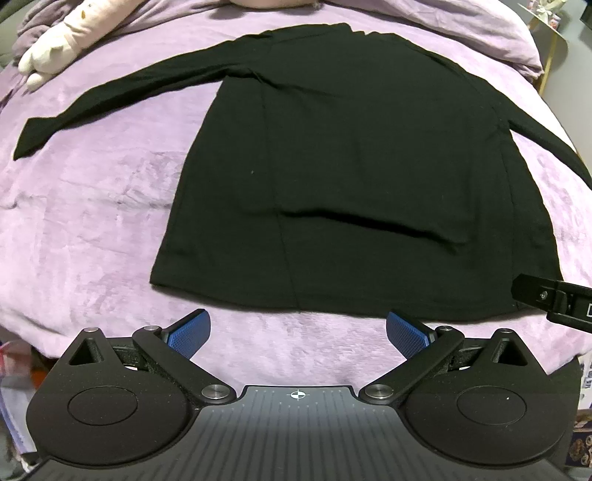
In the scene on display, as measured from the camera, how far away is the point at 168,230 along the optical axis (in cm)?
24.2

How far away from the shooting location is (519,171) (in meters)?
0.291

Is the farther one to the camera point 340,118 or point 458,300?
point 340,118

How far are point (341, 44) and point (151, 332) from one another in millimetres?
519

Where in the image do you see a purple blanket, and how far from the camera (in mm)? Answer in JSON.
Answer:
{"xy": [85, 236], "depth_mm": 238}

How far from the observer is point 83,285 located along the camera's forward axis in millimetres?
217

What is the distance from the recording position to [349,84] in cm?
34.1

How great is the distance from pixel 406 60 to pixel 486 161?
25.3 centimetres

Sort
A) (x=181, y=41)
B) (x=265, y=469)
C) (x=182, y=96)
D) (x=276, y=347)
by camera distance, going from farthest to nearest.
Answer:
(x=181, y=41) > (x=182, y=96) > (x=276, y=347) > (x=265, y=469)

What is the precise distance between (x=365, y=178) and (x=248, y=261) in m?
0.143

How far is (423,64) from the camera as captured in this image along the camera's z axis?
1.294 ft

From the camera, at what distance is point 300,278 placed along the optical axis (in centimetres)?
22.9

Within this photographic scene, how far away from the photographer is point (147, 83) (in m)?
0.334

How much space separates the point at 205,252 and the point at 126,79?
0.388 m

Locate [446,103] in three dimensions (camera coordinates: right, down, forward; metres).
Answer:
(0.232, -0.218, 0.340)

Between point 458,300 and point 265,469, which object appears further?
point 458,300

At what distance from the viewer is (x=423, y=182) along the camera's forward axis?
27.3 cm

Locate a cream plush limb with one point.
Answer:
(59, 40)

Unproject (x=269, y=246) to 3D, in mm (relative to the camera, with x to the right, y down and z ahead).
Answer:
(-23, 2, 240)
